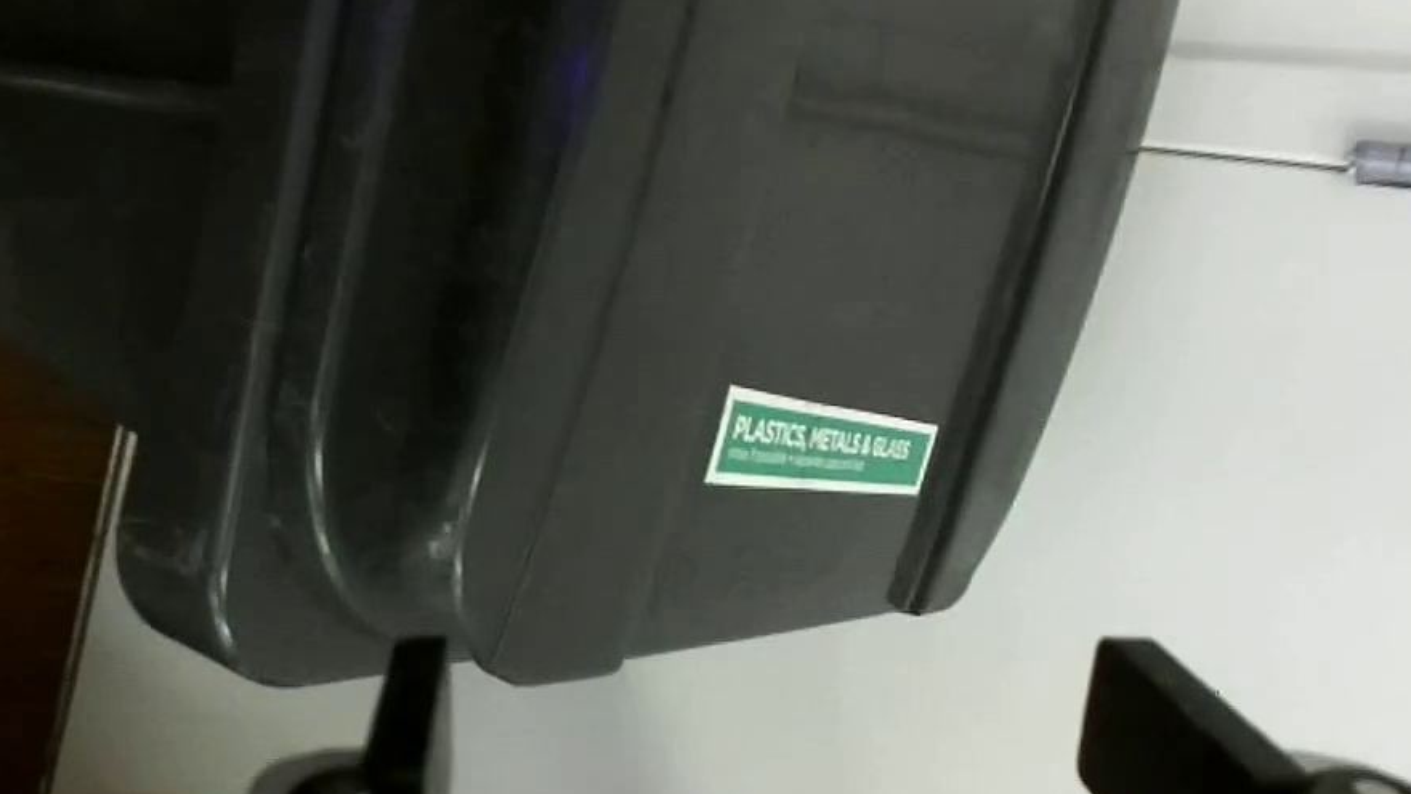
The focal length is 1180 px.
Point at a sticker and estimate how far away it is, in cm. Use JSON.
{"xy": [823, 441], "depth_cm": 42.6}
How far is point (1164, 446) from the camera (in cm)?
66.8
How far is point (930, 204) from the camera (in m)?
0.443
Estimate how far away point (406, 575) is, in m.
0.307
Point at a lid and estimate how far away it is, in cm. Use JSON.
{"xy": [873, 255], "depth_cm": 41.9}
